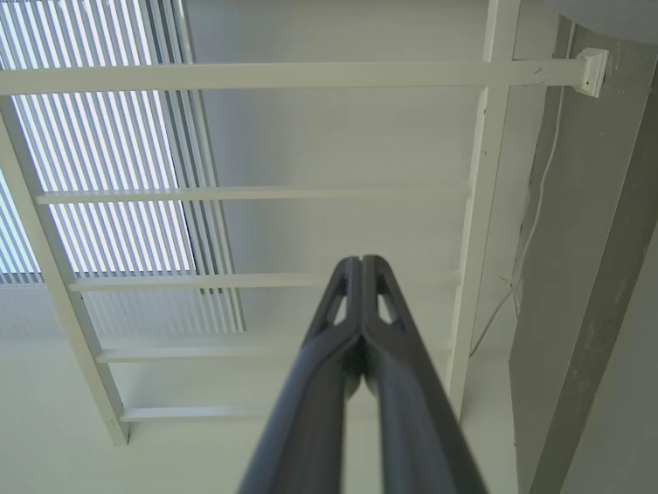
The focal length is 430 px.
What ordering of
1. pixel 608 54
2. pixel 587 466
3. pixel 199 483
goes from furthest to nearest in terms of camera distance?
pixel 199 483, pixel 587 466, pixel 608 54

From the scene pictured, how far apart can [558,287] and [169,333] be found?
88.4cm

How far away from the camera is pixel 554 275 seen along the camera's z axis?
0.75 m

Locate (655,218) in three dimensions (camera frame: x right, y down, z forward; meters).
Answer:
(0.479, -0.042, 0.594)

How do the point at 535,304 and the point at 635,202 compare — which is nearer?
the point at 635,202

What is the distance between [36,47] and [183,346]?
711mm

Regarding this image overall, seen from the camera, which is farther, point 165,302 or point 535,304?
point 165,302

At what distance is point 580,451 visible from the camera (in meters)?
0.82

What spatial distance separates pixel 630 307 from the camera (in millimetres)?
656

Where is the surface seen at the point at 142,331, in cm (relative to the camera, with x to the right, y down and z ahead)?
(-45.8, 21.0, 108.2)

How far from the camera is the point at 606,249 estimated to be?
69.1cm

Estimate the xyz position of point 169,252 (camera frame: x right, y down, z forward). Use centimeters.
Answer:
(-35.3, 1.2, 97.2)

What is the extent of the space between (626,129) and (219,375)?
0.99m

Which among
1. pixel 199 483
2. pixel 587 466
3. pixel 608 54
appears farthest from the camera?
pixel 199 483

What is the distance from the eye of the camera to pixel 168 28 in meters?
0.75

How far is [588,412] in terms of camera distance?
797 millimetres

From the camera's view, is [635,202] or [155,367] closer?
[635,202]

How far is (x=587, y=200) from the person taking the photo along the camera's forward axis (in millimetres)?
652

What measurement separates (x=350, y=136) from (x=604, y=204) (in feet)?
1.56

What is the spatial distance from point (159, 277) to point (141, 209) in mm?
158

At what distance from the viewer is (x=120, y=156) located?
848mm

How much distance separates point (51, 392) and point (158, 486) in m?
0.36

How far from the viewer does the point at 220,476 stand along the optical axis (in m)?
1.00
